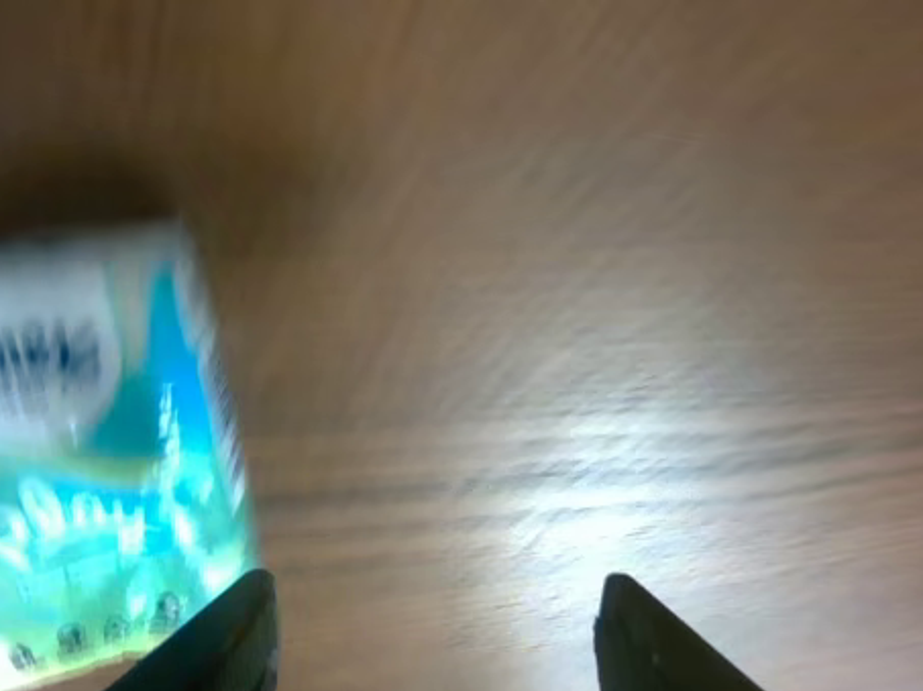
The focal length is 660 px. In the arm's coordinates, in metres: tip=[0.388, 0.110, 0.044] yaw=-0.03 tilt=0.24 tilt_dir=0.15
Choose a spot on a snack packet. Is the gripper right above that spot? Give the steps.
Snack packet: at (13, 376)
Going straight down, the gripper lands at: (380, 444)
Error right in the picture ≈ -0.054 m
Error up in the picture ≈ 0.032 m
Picture right, in the arm's axes = (cos(yaw), sin(yaw)) = (cos(-0.03), sin(-0.03)) = (1.000, -0.030)
Picture up, in the arm's axes = (-sin(yaw), cos(yaw)) = (0.030, 1.000)
Move = error right × picture right + error up × picture up = -0.054 × (1.000, -0.030) + 0.032 × (0.030, 1.000) = (-0.053, 0.034) m
New position = tip + move = (0.388, 0.110) + (-0.053, 0.034) = (0.335, 0.144) m
Distance to move = √((-0.053)² + 0.034²) = 0.063 m
Lined up (within 0.02 m)? 0.063 ≥ 0.02, so no
